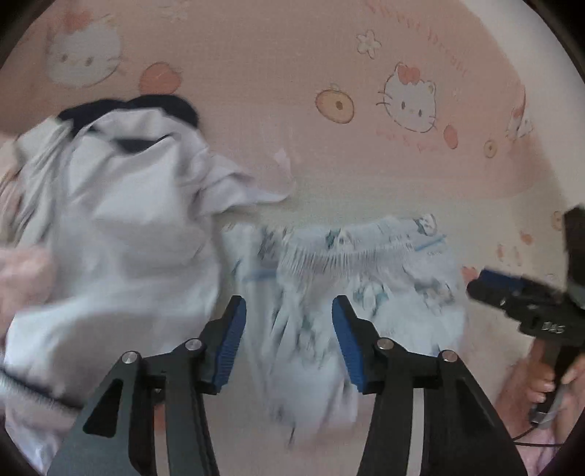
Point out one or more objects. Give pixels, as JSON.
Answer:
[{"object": "pink cartoon-cat bed cover", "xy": [256, 73]}, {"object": "gathered elastic waistband", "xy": [344, 253]}]

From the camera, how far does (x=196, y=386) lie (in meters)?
0.058

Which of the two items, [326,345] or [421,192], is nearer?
[326,345]

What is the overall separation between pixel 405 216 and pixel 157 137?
343 millimetres

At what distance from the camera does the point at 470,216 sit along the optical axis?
0.372 metres

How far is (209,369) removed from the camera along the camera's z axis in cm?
6.5

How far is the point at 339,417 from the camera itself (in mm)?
166

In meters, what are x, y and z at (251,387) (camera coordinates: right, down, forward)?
(-0.034, 0.123, 0.165)

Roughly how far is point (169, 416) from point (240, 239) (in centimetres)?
18.6

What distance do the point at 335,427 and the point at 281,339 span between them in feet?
0.356

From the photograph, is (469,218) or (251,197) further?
(469,218)

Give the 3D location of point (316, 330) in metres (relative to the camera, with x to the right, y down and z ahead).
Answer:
(0.024, 0.080, 0.200)

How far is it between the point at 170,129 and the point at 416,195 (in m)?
0.378

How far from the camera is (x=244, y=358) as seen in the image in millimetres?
175

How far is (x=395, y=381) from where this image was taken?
57mm

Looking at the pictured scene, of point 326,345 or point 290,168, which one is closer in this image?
point 326,345

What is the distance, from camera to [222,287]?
19.6 centimetres

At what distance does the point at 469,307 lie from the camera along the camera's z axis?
263 mm
